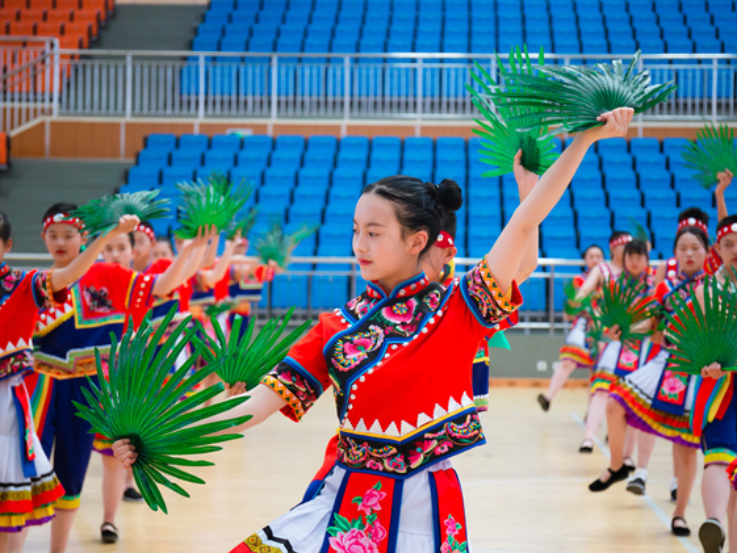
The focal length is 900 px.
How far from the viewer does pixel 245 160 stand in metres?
12.5

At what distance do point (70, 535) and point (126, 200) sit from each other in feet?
6.45

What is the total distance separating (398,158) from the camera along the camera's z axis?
12.4 metres

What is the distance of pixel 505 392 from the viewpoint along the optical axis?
1032cm

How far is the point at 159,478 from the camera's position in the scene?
5.90ft

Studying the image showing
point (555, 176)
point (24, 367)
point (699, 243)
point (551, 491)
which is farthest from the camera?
point (551, 491)

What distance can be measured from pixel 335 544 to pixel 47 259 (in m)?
9.40

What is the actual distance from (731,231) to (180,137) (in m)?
10.3

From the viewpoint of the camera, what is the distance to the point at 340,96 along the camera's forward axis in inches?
564

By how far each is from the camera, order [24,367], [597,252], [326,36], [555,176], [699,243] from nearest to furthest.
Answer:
[555,176] → [24,367] → [699,243] → [597,252] → [326,36]

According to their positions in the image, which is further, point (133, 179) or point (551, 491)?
point (133, 179)

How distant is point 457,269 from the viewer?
1113cm

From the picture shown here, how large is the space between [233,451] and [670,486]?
331 centimetres

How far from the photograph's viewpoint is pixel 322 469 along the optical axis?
2.11m

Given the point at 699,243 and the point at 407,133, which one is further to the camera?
the point at 407,133

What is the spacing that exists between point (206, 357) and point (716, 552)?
8.81 feet

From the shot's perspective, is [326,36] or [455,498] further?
[326,36]

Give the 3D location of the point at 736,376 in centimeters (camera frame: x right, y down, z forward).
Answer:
(168, 46, 406)

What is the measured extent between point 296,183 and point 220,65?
290 centimetres

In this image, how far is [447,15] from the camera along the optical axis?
1568 centimetres

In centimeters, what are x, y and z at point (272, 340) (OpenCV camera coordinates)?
(-23, 15, 212)

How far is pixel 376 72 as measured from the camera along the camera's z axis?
46.4 ft

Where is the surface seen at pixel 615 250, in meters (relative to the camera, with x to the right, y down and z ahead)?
(1.90, -0.20, 6.88)
